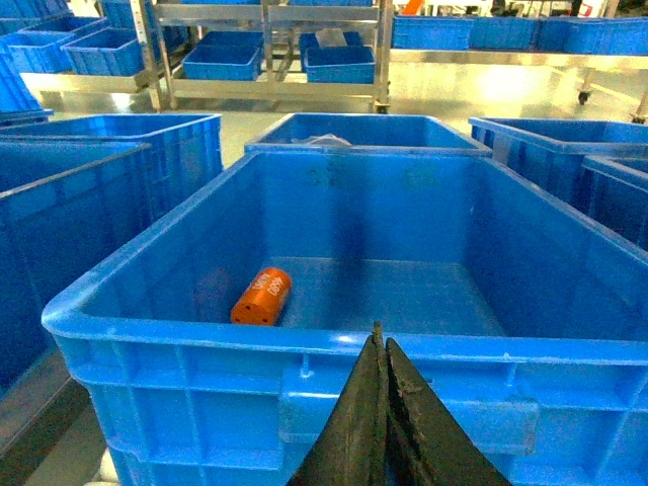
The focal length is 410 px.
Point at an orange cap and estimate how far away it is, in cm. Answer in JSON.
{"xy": [259, 306], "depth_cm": 41.5}
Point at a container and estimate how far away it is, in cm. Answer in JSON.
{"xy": [498, 316], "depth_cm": 45.1}
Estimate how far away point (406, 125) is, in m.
0.979
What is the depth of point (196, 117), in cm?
99.8
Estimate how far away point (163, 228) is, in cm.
27.2
